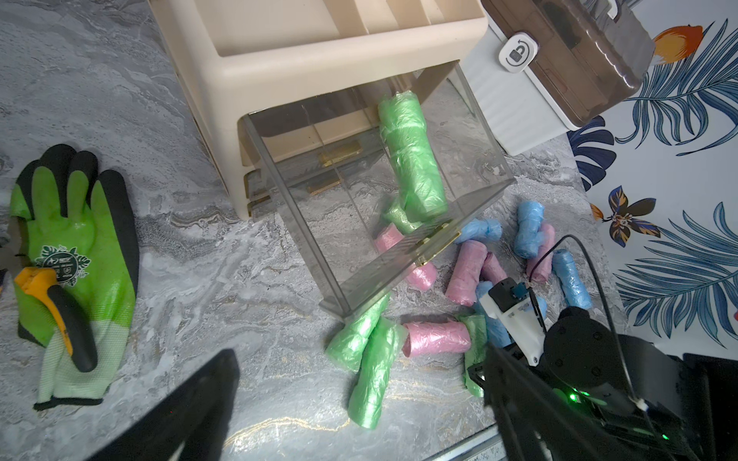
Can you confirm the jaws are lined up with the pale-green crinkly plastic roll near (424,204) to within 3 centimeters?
No
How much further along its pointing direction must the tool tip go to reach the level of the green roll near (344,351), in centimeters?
15.2 centimeters
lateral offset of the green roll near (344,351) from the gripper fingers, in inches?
Left 0.9 inches
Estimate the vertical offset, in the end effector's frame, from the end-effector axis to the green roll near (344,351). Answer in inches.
Down 7.6 inches
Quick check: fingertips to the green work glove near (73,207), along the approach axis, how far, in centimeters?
17.8 centimeters
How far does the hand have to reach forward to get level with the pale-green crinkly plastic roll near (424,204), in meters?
0.138 meters
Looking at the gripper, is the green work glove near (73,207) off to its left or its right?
Left
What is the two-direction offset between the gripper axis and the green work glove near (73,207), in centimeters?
Left 29.7 centimeters; down 2.2 centimeters
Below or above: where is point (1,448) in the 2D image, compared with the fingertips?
Below
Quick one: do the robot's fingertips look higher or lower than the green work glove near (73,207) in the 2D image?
Lower
